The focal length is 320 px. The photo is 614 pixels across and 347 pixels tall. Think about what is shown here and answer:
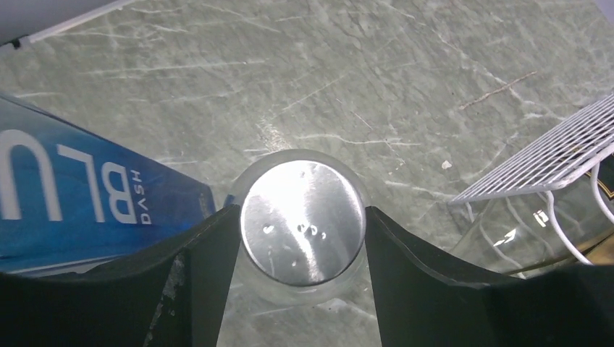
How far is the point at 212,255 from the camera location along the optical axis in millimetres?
110

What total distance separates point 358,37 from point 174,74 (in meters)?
0.207

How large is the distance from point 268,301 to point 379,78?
0.261 m

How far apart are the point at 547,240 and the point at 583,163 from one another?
0.553 feet

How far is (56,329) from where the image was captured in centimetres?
4.9

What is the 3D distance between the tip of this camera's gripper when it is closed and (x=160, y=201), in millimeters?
93

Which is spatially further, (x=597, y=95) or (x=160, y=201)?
(x=597, y=95)

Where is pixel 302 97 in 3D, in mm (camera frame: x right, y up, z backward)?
(-11, 81, -339)

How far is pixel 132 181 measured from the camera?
0.523ft

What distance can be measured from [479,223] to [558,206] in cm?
7.9

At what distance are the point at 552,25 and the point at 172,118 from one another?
1.475 feet

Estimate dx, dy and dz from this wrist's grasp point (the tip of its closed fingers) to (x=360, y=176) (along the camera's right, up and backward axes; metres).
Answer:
(0.056, 0.014, -0.178)

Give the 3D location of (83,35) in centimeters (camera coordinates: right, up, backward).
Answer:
(-25.2, 15.0, -34.2)

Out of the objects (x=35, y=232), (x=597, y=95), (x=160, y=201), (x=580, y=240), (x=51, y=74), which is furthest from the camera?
(x=597, y=95)

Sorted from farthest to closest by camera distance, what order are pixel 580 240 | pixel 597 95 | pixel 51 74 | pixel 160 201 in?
pixel 597 95 > pixel 51 74 > pixel 580 240 > pixel 160 201

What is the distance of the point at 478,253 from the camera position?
0.318 meters

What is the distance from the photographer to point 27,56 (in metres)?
0.335

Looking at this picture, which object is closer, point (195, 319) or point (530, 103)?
point (195, 319)

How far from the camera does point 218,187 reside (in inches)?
12.56

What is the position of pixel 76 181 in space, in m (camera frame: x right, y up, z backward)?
(-0.089, -0.003, -0.118)

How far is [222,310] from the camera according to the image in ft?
0.399

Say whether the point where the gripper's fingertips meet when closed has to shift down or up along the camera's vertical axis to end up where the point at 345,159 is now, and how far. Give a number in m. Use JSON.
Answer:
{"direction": "up", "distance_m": 0.032}

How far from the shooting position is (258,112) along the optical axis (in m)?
0.335

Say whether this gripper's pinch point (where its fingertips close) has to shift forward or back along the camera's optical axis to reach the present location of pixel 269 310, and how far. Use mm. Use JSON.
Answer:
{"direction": "forward", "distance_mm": 151}

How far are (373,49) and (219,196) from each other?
0.766 feet

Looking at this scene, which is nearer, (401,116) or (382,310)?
(382,310)

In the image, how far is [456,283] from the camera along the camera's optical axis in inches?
2.26
